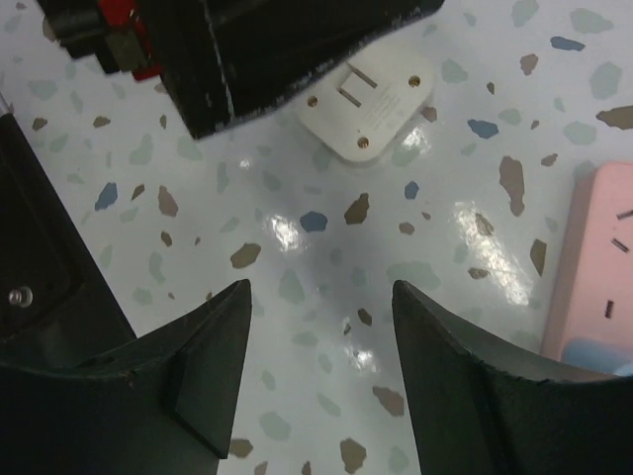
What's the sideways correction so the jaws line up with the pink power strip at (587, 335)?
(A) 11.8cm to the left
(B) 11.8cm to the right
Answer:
(B)
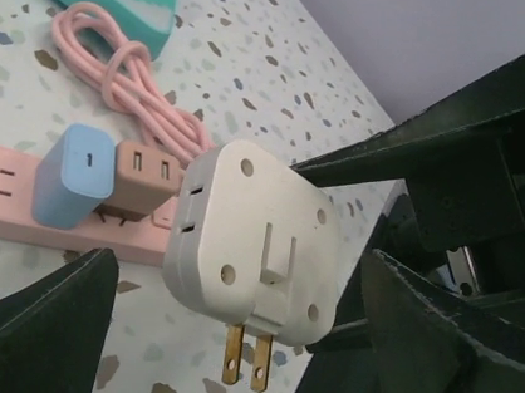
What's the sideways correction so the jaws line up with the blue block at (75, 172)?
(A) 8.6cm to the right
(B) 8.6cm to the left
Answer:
(B)
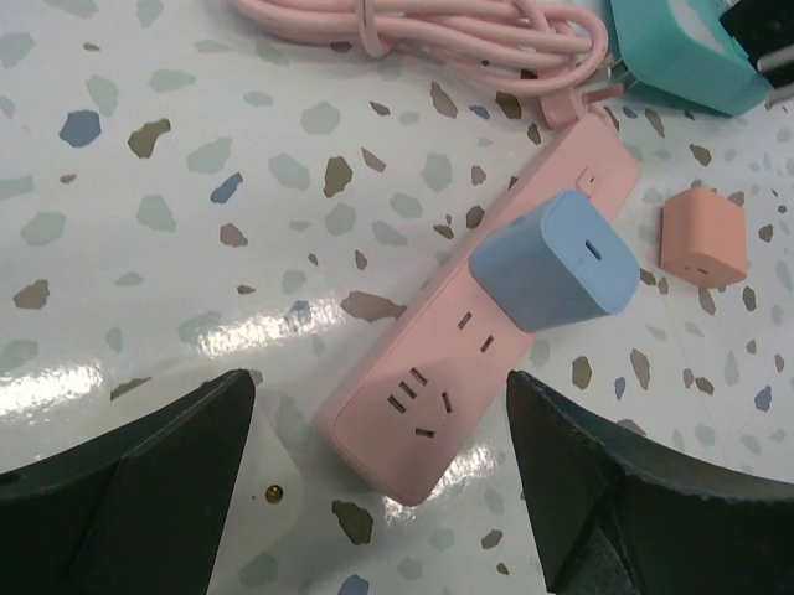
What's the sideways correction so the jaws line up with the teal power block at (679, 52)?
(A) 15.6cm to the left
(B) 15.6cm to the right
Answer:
(B)
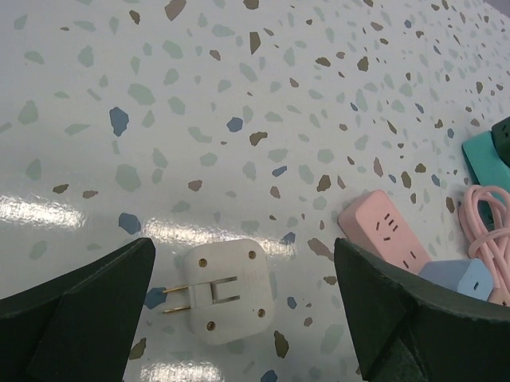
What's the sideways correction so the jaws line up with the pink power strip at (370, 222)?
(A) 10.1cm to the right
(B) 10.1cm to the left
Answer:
(A)
